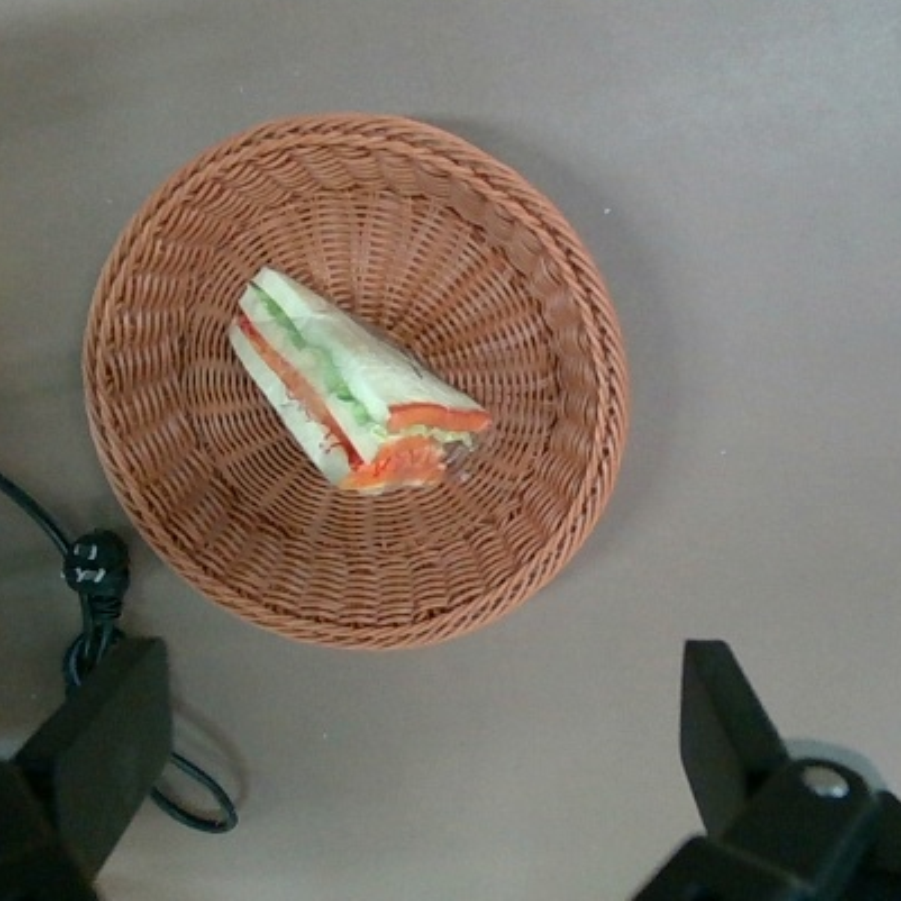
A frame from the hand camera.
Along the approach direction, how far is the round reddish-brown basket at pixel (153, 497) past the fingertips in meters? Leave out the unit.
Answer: 0.324
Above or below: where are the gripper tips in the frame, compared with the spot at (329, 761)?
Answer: Above.
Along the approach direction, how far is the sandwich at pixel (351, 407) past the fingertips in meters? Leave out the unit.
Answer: 0.241
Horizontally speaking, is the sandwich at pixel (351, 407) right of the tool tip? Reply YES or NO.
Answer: NO.
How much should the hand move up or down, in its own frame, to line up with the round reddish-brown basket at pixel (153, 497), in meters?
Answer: down by 0.072
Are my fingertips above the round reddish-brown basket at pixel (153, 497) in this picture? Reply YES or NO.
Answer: NO.
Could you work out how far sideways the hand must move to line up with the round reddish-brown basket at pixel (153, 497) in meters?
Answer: left by 0.182
